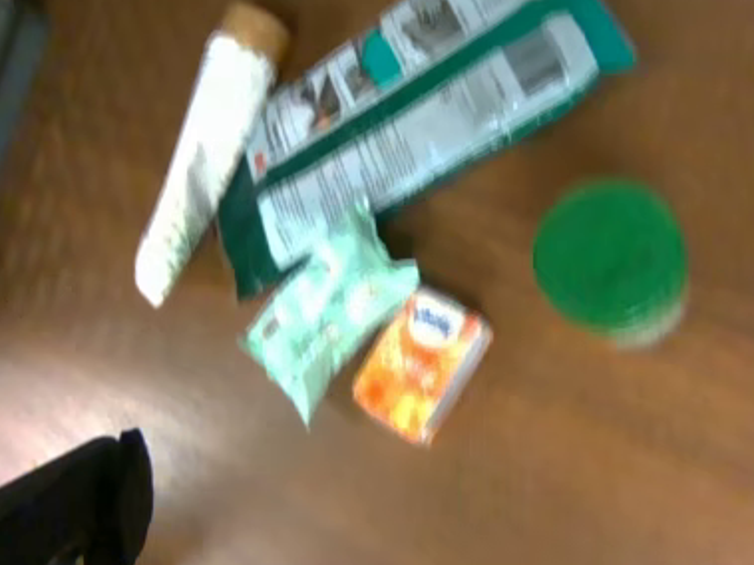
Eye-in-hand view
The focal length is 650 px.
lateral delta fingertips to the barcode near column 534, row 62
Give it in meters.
0.05 meters right or so.
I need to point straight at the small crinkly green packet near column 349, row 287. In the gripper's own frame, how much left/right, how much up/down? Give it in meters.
Move 0.06 meters left and 0.11 meters down.
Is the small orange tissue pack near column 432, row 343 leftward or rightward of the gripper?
Left, that's it.
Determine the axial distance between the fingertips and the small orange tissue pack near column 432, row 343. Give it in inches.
9 inches along the approach axis.
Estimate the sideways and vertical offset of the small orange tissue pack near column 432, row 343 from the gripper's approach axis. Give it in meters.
Move 0.01 meters left and 0.13 meters down.
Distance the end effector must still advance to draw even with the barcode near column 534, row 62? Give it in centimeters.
Around 33 centimeters forward.
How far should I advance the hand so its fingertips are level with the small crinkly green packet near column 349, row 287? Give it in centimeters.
26 centimeters more.
